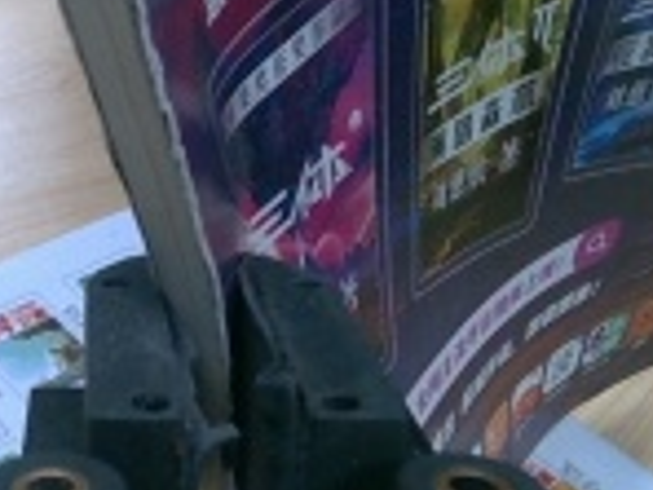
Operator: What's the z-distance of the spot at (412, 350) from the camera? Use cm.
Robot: approximately 17.7cm
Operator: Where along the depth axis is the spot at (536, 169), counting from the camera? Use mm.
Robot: approximately 178mm
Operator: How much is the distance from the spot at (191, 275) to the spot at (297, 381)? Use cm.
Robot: approximately 1.6cm
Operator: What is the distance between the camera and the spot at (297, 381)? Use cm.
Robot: approximately 8.2cm
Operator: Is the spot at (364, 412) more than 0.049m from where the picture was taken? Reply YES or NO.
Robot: YES
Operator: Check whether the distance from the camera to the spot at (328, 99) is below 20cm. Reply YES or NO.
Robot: YES
